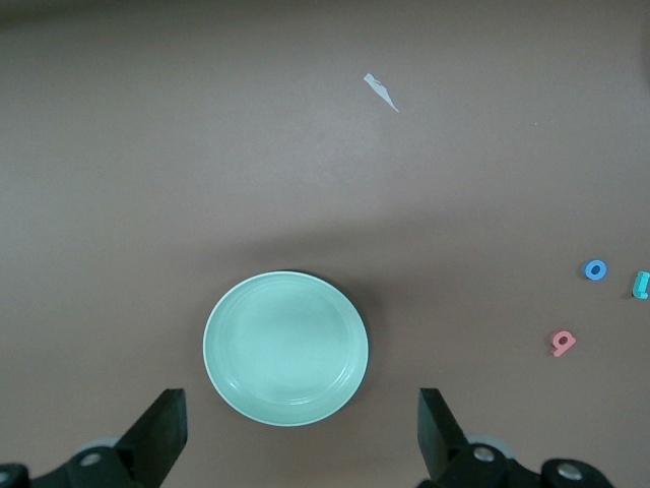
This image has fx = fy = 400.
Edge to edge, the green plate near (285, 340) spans 19.8 centimetres.
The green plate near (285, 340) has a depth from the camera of 49.0 centimetres.
